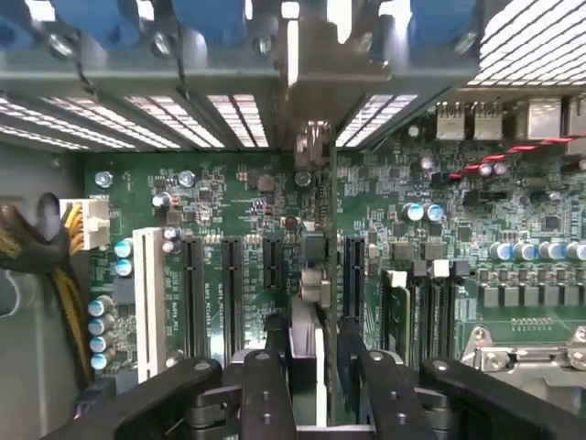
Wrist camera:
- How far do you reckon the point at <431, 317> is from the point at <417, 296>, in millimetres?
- Straight line: 14 millimetres.
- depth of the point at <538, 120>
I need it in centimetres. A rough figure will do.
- 15 centimetres from the camera.
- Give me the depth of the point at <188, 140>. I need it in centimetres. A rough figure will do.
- The depth is 15 centimetres.
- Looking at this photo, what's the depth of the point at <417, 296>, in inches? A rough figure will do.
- That's 7 inches.
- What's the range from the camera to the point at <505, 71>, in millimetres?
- Its depth is about 130 millimetres.
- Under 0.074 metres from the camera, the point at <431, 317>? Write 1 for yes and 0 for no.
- 0
